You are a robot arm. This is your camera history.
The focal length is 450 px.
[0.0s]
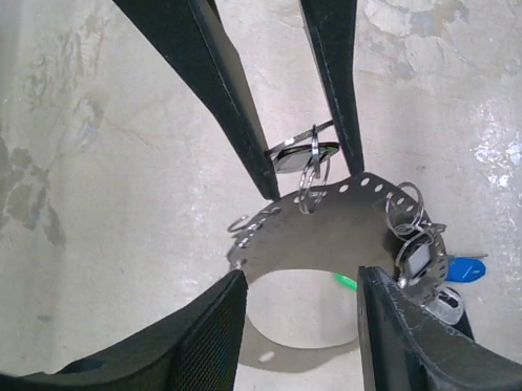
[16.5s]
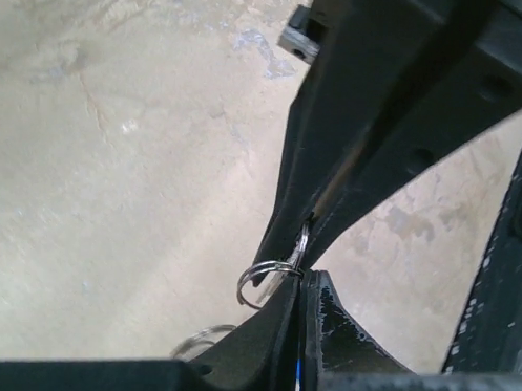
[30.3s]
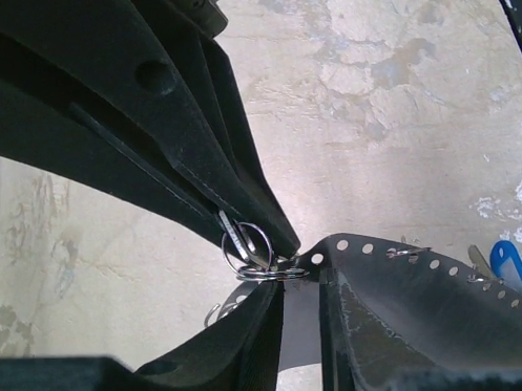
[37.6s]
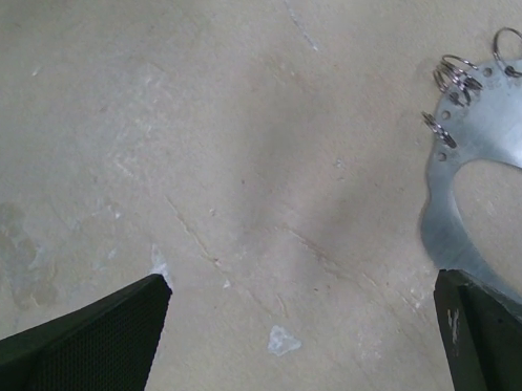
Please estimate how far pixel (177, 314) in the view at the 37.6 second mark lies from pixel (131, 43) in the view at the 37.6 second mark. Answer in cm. Around 13.6 cm
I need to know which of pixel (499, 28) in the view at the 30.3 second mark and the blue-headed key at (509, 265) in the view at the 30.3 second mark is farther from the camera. Pixel (499, 28) in the view at the 30.3 second mark
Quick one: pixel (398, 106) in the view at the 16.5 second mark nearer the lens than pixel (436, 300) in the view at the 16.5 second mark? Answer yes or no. Yes
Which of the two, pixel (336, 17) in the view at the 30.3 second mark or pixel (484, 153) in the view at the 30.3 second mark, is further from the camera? Pixel (336, 17) in the view at the 30.3 second mark
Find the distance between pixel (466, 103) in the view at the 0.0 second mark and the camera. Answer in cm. Around 31.9 cm
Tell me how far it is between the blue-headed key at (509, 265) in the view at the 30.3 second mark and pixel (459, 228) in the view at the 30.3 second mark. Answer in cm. Around 3.6 cm
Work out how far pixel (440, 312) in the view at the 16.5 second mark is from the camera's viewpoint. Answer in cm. Around 34.6 cm
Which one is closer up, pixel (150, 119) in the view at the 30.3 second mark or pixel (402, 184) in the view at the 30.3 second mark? Pixel (150, 119) in the view at the 30.3 second mark
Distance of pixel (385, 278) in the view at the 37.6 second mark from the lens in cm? Around 22.1 cm
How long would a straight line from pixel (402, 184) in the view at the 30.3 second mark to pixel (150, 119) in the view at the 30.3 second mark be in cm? Around 19.8 cm
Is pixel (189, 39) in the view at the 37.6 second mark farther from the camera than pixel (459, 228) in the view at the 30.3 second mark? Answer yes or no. No
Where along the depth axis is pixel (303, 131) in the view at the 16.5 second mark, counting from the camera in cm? Around 13.4 cm
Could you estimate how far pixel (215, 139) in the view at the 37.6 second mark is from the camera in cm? Around 22.3 cm
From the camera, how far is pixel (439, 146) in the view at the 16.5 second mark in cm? Around 11.9 cm
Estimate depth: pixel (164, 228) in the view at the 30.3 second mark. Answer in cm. Around 34.0 cm
